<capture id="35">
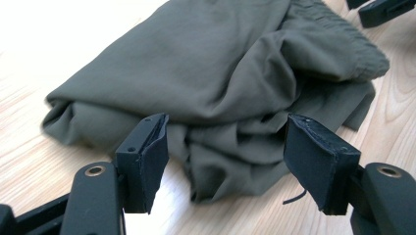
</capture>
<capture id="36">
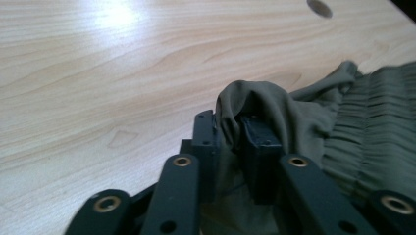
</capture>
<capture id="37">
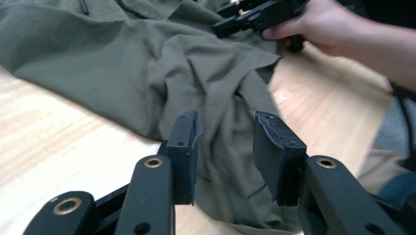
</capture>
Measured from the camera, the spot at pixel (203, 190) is 194 millimetres away.
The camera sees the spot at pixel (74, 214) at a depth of 50 millimetres.
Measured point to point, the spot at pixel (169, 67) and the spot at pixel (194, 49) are 49 millimetres apart.
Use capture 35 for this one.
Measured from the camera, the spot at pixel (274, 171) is 149 millimetres away.
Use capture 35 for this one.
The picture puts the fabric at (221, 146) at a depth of 142 millimetres.
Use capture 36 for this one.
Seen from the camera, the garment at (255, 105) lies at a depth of 112 millimetres.
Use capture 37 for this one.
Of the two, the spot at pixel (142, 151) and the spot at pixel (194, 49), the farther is the spot at pixel (194, 49).
